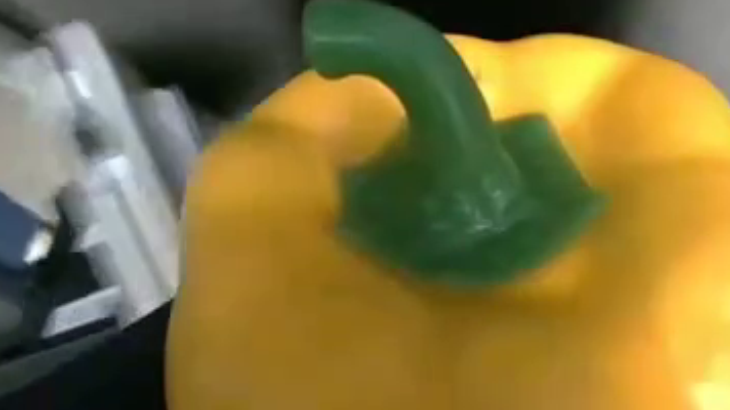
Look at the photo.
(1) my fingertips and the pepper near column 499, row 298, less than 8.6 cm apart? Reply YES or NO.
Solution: YES.
